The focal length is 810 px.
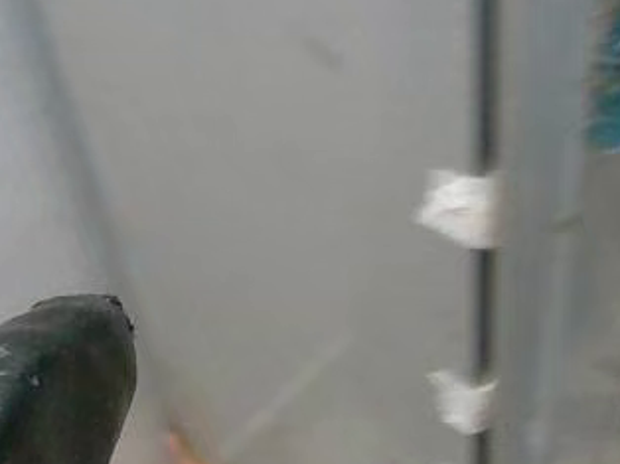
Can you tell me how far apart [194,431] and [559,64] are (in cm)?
58.8

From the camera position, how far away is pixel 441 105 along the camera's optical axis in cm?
33.0

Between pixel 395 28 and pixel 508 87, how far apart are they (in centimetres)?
5.5

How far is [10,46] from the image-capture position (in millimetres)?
644

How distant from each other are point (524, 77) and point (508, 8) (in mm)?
26

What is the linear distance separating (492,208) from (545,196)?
2.6 centimetres

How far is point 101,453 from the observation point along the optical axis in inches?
3.54

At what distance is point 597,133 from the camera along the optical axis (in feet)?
0.992

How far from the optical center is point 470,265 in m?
0.360

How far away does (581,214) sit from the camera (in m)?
0.317

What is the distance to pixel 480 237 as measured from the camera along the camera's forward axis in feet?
1.145

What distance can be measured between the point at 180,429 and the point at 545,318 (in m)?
0.542

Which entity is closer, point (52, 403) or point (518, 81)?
point (52, 403)

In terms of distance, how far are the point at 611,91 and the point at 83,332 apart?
26.1 centimetres

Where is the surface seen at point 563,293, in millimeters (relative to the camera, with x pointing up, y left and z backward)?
(-27, -110, -339)

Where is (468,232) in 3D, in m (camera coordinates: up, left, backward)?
(-0.001, -0.071, -0.352)

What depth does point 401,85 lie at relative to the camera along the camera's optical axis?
13.46 inches

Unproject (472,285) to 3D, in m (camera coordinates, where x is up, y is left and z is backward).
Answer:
(-0.025, -0.076, -0.366)

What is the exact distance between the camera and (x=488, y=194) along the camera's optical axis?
1.096 feet
